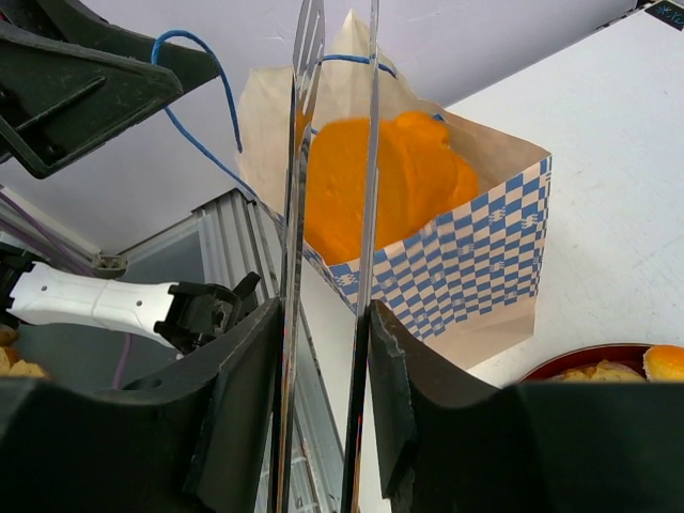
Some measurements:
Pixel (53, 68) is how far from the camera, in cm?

I'd estimate 19.8 centimeters.

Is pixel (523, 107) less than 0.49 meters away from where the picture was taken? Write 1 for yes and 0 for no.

0

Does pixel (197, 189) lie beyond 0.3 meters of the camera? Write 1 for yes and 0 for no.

1

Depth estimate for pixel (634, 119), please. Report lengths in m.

Maybe 0.555 meters.

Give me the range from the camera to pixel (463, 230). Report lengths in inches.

Roughly 10.9 inches.

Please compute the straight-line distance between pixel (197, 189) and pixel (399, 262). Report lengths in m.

They're about 0.545 meters apart.

